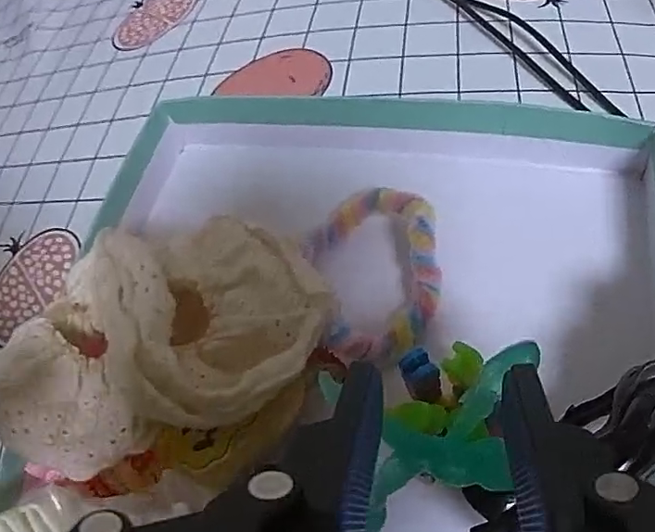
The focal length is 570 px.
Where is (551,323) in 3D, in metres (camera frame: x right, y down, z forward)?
(0.079, 0.021, 0.191)

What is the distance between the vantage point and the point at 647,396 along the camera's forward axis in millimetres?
127

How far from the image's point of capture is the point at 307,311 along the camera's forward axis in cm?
16.9

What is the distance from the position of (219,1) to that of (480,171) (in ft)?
0.78

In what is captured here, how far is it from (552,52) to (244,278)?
7.38 inches

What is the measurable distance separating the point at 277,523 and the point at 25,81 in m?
0.41

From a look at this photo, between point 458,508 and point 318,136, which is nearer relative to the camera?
point 458,508

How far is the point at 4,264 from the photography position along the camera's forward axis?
11.11 inches

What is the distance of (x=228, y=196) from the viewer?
257mm

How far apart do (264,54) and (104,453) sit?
236 mm

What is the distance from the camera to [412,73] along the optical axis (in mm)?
274

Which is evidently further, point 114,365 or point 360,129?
point 360,129

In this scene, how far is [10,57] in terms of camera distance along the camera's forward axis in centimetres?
40.9

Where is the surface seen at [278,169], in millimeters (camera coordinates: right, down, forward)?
(-23, -44, 258)

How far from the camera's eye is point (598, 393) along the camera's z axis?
0.570 feet

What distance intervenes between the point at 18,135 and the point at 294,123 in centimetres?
22.0

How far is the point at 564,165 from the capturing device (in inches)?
8.63

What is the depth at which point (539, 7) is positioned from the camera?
0.28 meters

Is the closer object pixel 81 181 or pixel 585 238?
pixel 585 238

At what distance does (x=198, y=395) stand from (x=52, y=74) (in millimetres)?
323

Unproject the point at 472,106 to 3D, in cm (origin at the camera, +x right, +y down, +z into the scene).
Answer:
(5.7, -6.4, 21.6)

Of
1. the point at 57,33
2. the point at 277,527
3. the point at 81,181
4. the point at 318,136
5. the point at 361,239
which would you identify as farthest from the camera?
the point at 57,33

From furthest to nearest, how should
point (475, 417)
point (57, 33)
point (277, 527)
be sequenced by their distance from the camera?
1. point (57, 33)
2. point (475, 417)
3. point (277, 527)
